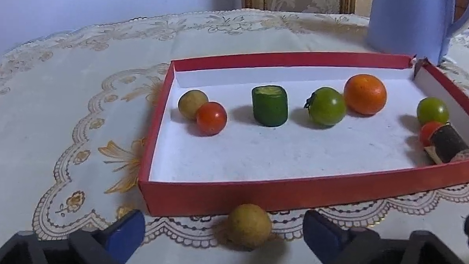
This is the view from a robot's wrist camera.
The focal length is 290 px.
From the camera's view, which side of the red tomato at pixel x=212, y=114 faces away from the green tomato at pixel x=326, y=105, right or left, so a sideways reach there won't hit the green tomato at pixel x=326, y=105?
Left
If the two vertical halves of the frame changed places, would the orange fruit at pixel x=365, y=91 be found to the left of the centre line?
Yes
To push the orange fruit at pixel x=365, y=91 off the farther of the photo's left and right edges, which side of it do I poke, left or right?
Right
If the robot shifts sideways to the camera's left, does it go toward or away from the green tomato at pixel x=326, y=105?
Away from
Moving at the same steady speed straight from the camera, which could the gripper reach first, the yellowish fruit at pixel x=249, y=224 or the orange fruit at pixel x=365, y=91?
The yellowish fruit
